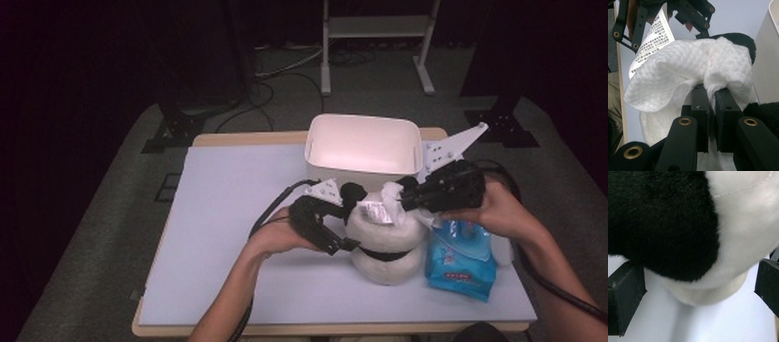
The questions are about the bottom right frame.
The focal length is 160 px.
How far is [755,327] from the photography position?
0.218 metres

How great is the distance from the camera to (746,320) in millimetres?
221

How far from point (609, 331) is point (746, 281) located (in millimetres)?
222

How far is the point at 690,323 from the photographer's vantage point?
0.206 meters

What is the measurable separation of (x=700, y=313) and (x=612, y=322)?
0.162 metres

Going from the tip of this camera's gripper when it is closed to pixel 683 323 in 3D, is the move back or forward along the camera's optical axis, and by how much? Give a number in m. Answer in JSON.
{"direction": "forward", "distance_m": 0.092}

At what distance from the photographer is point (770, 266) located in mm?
92

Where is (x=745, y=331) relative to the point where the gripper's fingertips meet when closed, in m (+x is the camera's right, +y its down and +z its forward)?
(0.065, 0.095, 0.098)

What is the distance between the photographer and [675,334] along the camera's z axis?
0.645 ft

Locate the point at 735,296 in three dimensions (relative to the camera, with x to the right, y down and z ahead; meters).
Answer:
(0.063, 0.061, 0.237)

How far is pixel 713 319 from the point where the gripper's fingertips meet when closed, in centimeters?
13.0

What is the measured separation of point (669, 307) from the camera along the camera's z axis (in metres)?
0.213

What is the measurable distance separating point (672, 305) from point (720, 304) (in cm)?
6.9

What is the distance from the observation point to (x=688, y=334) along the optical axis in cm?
19.9

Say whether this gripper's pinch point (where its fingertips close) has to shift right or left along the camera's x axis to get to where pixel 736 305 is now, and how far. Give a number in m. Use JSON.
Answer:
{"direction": "right", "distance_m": 0.058}

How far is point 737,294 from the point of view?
9.41 inches

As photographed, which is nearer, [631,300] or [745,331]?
[631,300]

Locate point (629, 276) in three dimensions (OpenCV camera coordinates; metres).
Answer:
(-0.033, 0.010, 0.078)

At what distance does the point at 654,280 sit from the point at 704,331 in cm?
10.0

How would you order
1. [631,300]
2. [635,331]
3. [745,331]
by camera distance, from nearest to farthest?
[631,300] → [635,331] → [745,331]

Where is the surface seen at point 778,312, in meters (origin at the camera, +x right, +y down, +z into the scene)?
(0.046, 0.030, 0.084)

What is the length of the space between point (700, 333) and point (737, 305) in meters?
0.070

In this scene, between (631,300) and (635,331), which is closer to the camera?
(631,300)

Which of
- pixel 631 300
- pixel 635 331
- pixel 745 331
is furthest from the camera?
pixel 745 331

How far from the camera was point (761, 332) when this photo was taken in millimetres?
216

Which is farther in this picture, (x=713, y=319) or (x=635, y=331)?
(x=713, y=319)

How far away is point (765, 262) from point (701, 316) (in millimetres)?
146
